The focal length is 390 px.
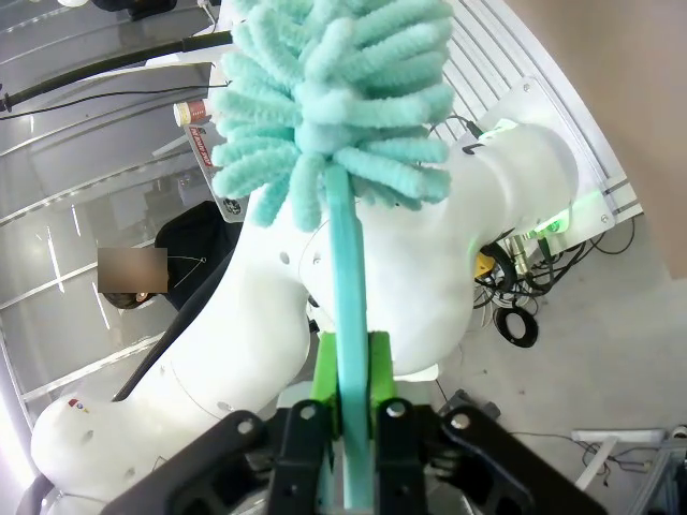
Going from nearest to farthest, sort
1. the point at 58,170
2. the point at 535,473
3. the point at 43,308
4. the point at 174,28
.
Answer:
the point at 535,473, the point at 43,308, the point at 58,170, the point at 174,28

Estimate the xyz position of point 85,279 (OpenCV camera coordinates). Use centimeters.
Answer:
(-188.2, 10.3, 238.1)

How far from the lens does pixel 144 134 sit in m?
2.86

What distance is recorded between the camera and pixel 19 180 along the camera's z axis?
7.454 ft

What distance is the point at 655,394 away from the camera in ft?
3.36

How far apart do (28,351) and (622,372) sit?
3398 mm

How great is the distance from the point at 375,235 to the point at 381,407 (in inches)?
8.64

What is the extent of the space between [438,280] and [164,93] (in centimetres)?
354.3

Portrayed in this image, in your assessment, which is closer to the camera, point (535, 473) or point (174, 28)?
point (535, 473)

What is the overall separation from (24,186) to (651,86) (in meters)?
3.52

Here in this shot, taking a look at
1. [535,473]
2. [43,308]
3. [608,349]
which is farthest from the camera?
[43,308]

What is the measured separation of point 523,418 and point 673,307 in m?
1.00

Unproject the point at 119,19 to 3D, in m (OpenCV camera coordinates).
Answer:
(-2.327, -2.555, 2.945)

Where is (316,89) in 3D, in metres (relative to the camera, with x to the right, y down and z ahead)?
(-0.008, -0.053, 0.108)

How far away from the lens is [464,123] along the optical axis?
0.57 meters

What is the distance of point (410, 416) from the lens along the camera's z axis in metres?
0.10

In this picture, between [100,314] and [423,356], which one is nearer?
[423,356]

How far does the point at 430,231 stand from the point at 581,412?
1.54 m

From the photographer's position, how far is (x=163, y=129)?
2950mm

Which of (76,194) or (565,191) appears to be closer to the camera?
(565,191)

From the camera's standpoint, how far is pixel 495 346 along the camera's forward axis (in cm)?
170.8

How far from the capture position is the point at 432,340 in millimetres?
324

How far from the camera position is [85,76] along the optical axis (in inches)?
16.32
